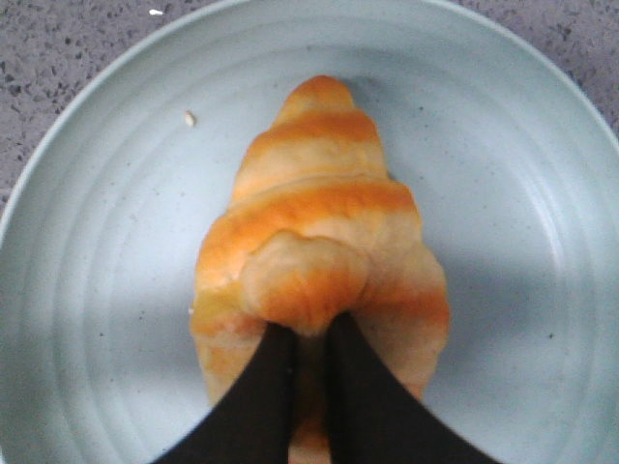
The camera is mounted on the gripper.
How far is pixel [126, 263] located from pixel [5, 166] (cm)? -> 4.7cm
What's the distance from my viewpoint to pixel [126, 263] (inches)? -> 5.9in
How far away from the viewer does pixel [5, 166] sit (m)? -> 0.148m
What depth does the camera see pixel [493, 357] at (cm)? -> 17.0cm
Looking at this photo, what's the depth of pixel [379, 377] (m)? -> 0.084m
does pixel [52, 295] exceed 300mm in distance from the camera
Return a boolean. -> false
